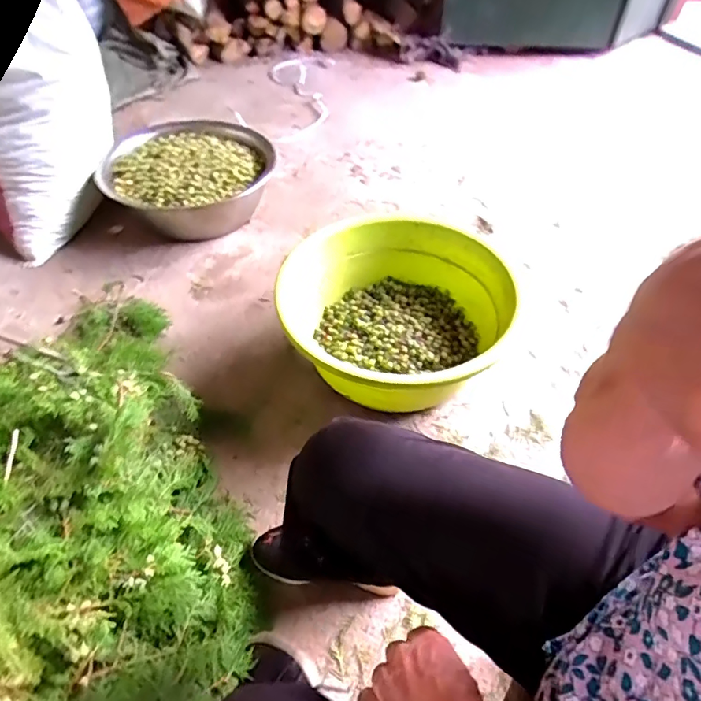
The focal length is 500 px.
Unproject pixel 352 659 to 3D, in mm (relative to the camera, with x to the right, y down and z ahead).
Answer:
(3, 425, 693)

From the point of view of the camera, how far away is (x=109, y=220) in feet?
4.190

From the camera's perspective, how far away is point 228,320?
1.123m

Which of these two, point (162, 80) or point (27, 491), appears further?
point (162, 80)

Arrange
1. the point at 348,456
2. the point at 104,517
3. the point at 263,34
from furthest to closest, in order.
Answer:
the point at 263,34 > the point at 104,517 > the point at 348,456

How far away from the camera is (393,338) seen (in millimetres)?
991

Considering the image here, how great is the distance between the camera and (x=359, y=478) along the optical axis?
394mm

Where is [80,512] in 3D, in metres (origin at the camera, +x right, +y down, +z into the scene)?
(-0.350, 0.210, 0.654)

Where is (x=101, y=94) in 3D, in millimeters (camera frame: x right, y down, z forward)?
(-601, -620, 1219)

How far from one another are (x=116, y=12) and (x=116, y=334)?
1507mm

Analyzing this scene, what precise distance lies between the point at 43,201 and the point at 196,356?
569 mm

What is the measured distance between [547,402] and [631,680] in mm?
751

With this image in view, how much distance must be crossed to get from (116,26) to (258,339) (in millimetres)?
1601

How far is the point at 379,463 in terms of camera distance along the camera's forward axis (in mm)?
395

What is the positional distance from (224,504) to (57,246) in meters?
0.835

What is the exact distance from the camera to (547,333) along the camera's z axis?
1111 millimetres

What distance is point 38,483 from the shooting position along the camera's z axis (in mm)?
687

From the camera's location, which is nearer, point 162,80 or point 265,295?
point 265,295

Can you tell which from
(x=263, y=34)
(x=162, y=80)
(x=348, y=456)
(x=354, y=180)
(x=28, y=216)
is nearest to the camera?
(x=348, y=456)

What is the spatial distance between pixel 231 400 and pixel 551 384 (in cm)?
64.1

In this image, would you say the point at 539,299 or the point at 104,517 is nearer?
the point at 104,517

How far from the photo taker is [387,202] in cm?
146.3

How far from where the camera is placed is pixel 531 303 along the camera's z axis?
118.2cm
